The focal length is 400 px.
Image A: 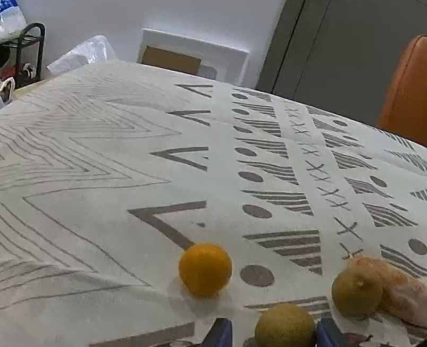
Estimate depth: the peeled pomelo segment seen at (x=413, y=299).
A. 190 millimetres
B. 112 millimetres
A. 190 millimetres
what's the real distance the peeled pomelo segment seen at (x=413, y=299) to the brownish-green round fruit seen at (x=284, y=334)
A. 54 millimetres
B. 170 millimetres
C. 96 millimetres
C. 96 millimetres
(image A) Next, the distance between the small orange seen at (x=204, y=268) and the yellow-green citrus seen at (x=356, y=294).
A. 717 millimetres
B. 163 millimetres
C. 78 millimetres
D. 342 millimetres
C. 78 millimetres
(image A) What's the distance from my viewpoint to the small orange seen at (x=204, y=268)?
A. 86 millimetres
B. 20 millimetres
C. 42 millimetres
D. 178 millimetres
D. 178 millimetres
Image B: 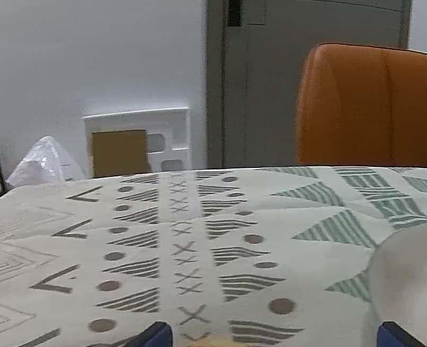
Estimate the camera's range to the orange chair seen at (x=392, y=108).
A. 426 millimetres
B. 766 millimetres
B. 766 millimetres
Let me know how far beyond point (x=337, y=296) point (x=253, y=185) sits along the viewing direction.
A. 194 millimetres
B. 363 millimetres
A. 194 millimetres
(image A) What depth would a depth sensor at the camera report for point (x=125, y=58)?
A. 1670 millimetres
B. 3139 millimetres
A. 1670 millimetres
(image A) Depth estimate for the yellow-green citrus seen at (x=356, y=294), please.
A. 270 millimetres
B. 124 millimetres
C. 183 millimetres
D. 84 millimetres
C. 183 millimetres
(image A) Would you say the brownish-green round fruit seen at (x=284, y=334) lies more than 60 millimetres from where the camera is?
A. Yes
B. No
A. Yes
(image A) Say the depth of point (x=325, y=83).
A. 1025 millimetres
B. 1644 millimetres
B. 1644 millimetres
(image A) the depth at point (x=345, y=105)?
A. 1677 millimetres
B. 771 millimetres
A. 1677 millimetres
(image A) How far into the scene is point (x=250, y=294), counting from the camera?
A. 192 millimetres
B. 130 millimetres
A. 192 millimetres
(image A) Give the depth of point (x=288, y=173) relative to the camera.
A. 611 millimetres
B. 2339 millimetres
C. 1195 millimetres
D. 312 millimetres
D. 312 millimetres
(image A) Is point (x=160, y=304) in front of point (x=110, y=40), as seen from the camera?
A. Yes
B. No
A. Yes
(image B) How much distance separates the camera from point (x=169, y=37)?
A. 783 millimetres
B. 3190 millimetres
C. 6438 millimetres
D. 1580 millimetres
D. 1580 millimetres
